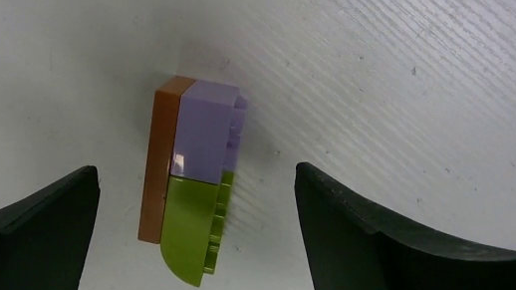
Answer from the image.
Q1. Forward gap along the approach axis between gripper tips and the purple brick at pixel [206, 106]?
A1. 14 mm

Q2. How far must I translate sideways so my jaws align with the purple brick at pixel [206, 106]?
A2. right: 4 mm

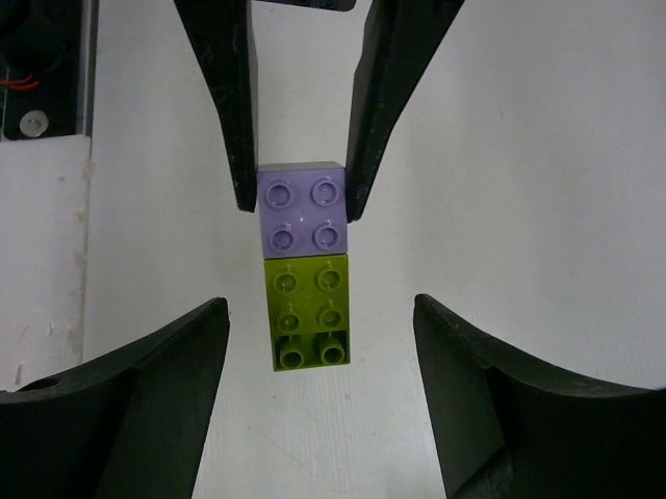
Q3. Forward gap along the approach axis between gripper tips and the purple brick at pixel [302, 202]?
(A) 58 mm
(B) 27 mm
A3. B

Q4. How far must I translate sideways so my jaws align with the purple brick at pixel [302, 202]?
A4. left: 6 mm

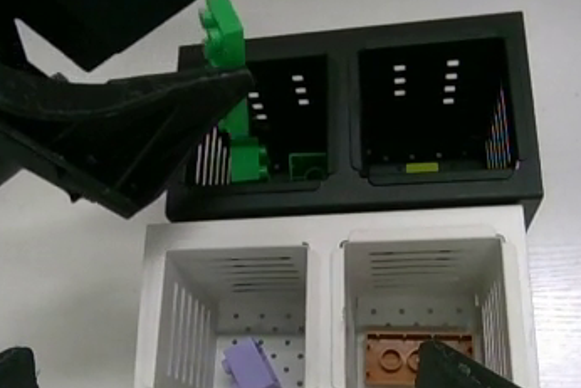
Q5. Forward gap along the approach axis between gripper tips and the green lego brick at pixel [306, 165]?
(A) 72 mm
(B) 246 mm
(C) 39 mm
(D) 133 mm
A5. B

Q6. How far must I translate sideways so my jaws align with the purple brick at pixel [247, 363]?
A6. right: 5 mm

